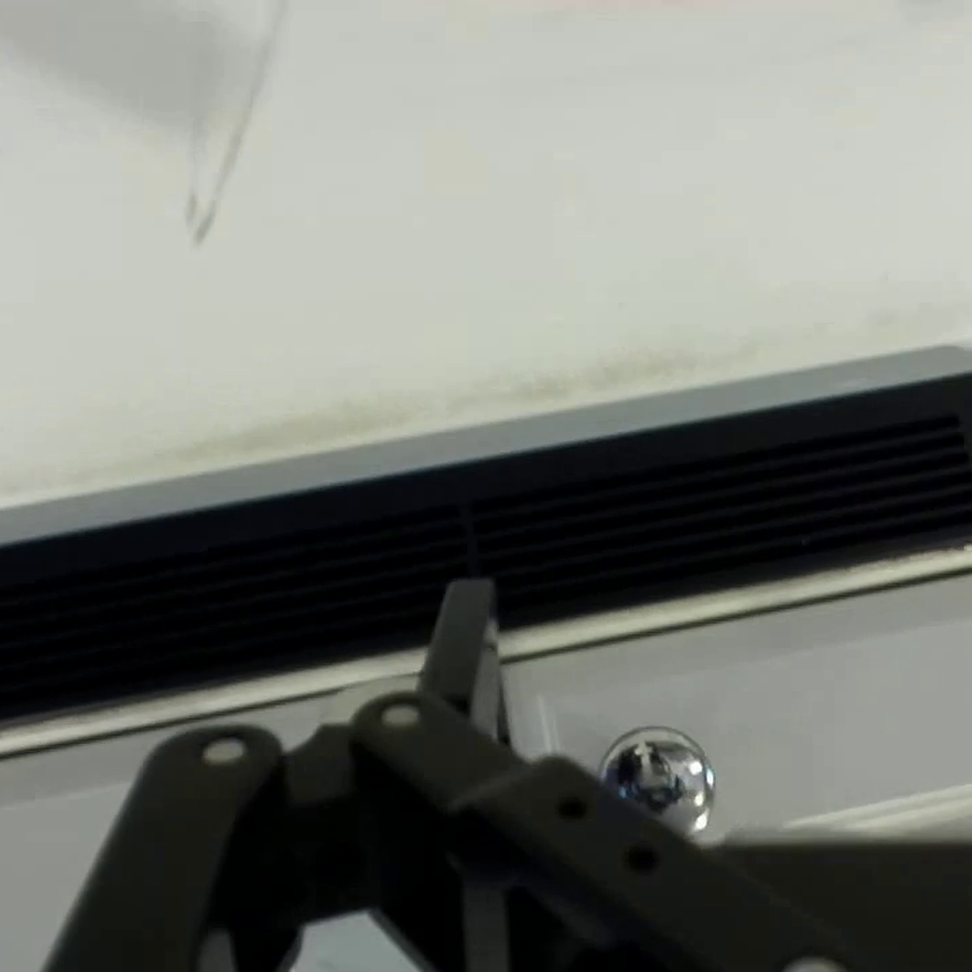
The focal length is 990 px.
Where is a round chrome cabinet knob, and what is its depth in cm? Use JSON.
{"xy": [659, 776], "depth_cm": 26.9}
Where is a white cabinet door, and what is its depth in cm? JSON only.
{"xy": [832, 702], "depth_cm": 27.6}
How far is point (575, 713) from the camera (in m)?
0.280
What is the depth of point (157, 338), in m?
0.251
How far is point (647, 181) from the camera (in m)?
0.252
